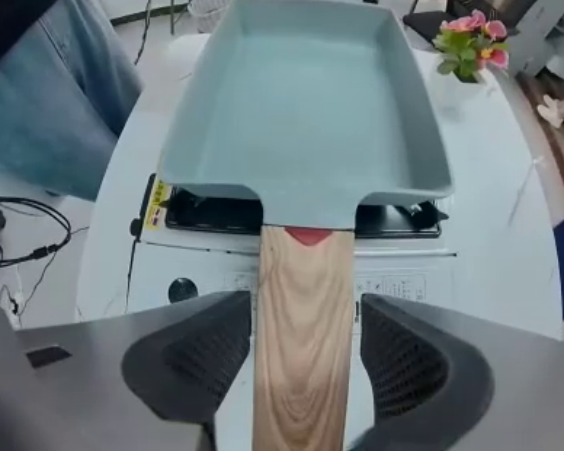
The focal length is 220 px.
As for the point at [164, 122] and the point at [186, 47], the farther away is the point at [186, 47].
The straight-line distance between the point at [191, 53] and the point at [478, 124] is twenty inches.
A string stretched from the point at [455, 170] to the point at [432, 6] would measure seventy-two inches.
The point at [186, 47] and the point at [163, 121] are seven inches apart.
